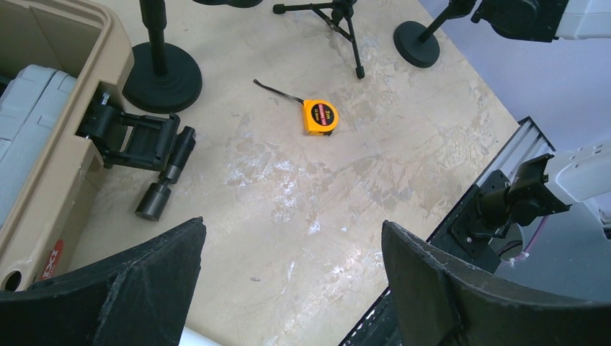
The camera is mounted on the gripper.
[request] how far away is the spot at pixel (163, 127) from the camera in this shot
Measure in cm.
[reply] around 27 centimetres
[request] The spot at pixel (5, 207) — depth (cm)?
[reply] around 21 centimetres
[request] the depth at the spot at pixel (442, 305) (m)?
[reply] around 0.08 metres
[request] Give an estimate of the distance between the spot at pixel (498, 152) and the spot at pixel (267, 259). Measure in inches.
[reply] around 21 inches
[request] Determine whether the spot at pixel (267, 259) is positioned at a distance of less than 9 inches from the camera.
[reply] no
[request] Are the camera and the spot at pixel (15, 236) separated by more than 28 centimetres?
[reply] no
